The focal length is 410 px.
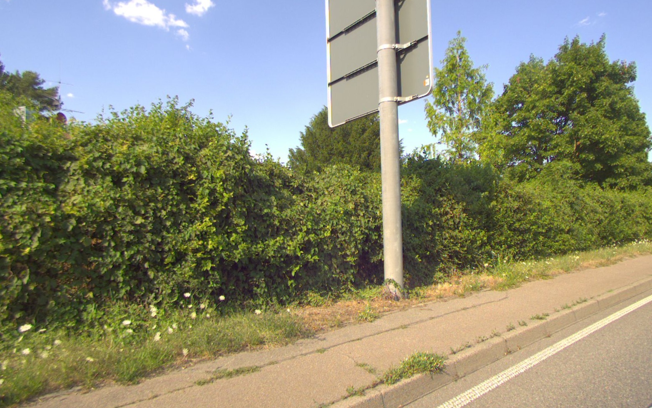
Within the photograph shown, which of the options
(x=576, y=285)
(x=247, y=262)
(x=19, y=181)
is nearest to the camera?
(x=19, y=181)

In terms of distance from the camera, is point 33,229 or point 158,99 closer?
point 33,229

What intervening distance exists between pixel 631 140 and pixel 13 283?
2579 cm

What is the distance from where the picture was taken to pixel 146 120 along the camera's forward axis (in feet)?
19.0

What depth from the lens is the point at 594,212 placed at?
14234 mm

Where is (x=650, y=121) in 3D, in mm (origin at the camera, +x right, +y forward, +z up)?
(21698, 27929, 5316)

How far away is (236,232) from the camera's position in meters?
5.29

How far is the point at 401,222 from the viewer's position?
6.51 m

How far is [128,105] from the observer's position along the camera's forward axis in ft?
18.6

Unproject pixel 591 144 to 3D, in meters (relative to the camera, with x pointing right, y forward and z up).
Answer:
(14.92, 23.41, 3.21)

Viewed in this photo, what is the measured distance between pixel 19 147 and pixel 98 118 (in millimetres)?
1072

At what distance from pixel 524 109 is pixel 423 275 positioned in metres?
18.4

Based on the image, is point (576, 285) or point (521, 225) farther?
point (521, 225)

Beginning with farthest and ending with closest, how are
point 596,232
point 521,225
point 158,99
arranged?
1. point 596,232
2. point 521,225
3. point 158,99

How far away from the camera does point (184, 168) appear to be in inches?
199

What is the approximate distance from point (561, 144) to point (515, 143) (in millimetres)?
2136

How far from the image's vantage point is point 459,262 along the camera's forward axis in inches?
345

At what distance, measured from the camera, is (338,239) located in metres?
6.35

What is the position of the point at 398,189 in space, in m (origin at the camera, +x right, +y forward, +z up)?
(1.39, 7.98, 0.26)

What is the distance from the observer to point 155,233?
4727 mm

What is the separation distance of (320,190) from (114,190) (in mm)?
3499

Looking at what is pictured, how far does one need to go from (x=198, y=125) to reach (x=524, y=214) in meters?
8.04
